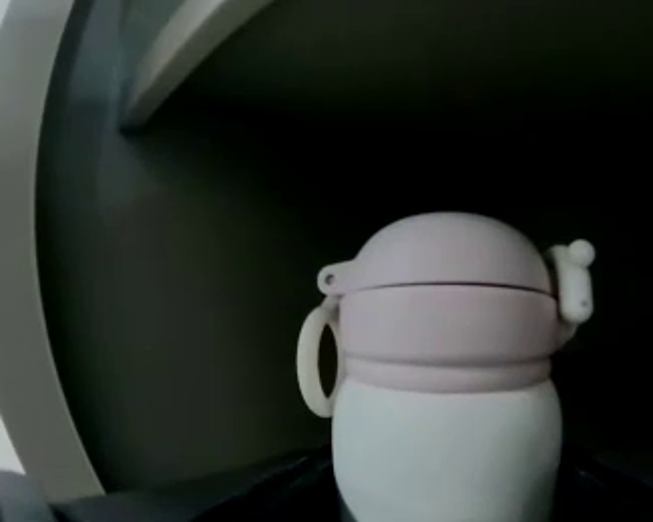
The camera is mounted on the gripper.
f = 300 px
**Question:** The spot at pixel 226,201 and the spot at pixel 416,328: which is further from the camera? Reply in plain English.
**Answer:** Seen from the camera, of the spot at pixel 226,201 and the spot at pixel 416,328 the further one is the spot at pixel 226,201.

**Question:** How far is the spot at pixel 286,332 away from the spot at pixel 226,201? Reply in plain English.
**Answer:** As the crow flies, the spot at pixel 286,332 to the spot at pixel 226,201 is 79 mm.

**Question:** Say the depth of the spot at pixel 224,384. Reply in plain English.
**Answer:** The distance from the camera to the spot at pixel 224,384 is 155 mm.

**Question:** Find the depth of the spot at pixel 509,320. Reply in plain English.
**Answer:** The depth of the spot at pixel 509,320 is 58 mm.

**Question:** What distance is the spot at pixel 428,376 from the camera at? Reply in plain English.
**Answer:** In camera coordinates, the spot at pixel 428,376 has a depth of 62 mm.

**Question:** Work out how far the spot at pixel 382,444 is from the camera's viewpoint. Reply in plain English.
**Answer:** The camera is separated from the spot at pixel 382,444 by 64 mm.

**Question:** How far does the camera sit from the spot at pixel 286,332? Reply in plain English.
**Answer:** The spot at pixel 286,332 sits 185 mm from the camera.

